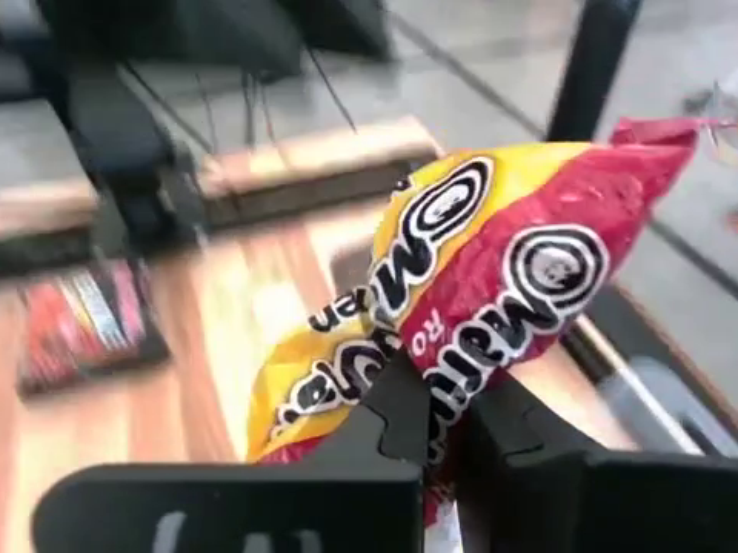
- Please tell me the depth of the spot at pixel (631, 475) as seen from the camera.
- 36 millimeters
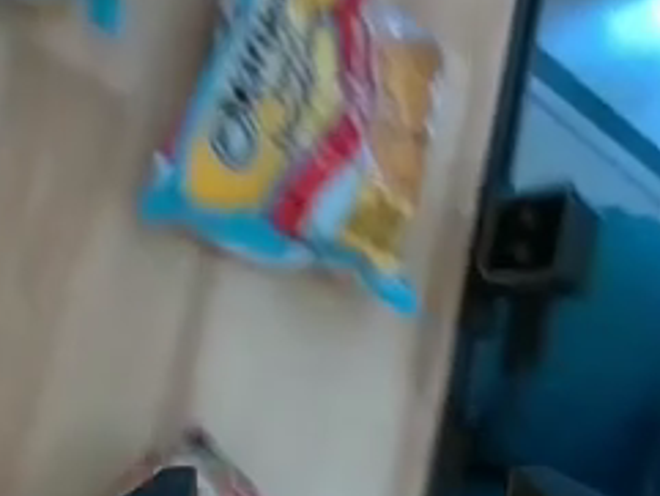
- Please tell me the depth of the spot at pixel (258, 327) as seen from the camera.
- 352 millimeters
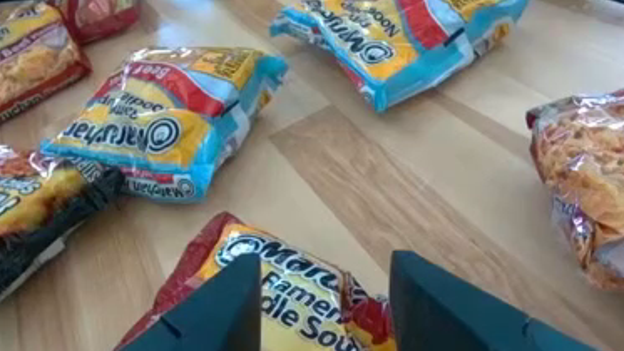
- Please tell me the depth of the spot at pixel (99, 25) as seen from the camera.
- 498 millimeters
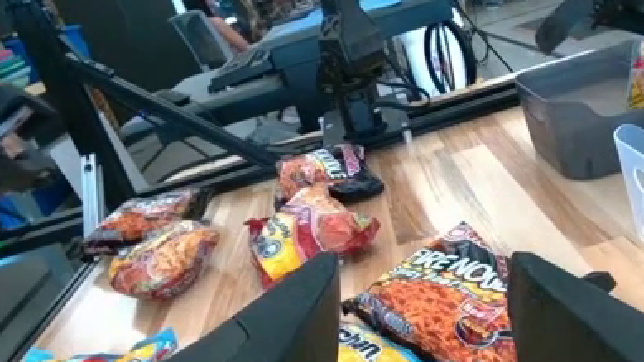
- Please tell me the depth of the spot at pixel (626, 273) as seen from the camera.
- 338 millimeters
